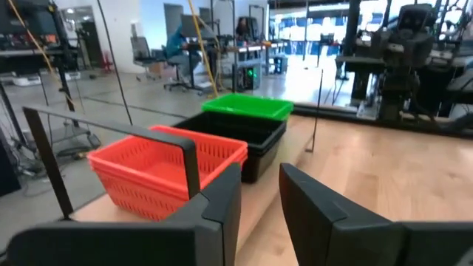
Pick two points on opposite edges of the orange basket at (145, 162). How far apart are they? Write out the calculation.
Physical span ≈ 16.4 cm
Edges: (108, 193), (234, 139)
Apparent span = sqrt((234 - 108)^2 + (193 - 139)^2) = 137 px
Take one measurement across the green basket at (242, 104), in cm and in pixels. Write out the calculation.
Physical span ≈ 16.7 cm
Edges: (210, 101), (291, 111)
Apparent span = sqrt((291 - 210)^2 + (111 - 101)^2) = 82 px
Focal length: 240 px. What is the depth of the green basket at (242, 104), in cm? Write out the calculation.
Distance from the camera = focal length * physical span / apparent span = 240 * 16.7 / 82 = 48.9 cm
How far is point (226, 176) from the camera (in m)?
0.091
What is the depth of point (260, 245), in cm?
29.4
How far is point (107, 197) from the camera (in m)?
0.310
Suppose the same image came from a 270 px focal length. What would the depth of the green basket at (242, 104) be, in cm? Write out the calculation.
Distance from the camera = focal length * physical span / apparent span = 270 * 16.7 / 82 = 55.0 cm
